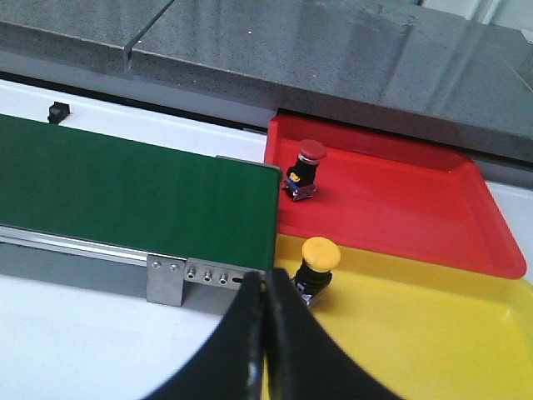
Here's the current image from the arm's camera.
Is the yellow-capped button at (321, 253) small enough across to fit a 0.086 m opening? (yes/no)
yes
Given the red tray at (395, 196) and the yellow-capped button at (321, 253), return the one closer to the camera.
the yellow-capped button
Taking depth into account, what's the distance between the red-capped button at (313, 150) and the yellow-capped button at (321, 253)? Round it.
0.16 m
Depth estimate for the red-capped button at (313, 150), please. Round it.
0.50 m
